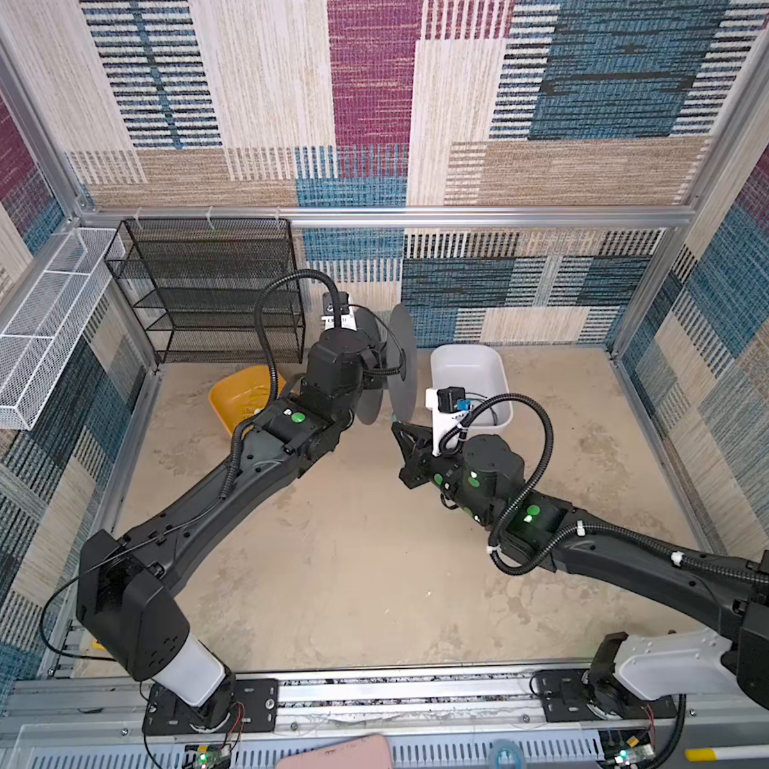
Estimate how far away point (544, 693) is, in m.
0.75
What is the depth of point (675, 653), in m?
0.56
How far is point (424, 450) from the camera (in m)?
0.65
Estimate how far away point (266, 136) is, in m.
0.86
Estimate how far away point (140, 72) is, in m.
0.78
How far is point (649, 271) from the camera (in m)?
1.10
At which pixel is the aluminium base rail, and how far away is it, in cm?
(425, 719), 73.2 cm
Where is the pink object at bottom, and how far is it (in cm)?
(367, 751), 68.8 cm
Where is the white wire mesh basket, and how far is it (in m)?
(14, 384), 0.717 m
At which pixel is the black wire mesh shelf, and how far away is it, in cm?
(200, 291), 112.4 cm
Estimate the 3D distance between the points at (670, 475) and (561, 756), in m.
0.63
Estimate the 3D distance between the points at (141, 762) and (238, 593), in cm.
25.8
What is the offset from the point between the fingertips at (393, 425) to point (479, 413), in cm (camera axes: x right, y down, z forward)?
10.8, -2.1, -11.0
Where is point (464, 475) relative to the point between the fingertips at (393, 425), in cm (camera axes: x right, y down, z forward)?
7.8, 5.3, -15.9
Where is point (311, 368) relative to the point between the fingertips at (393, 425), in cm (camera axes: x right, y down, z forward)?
-10.4, -7.6, -18.7
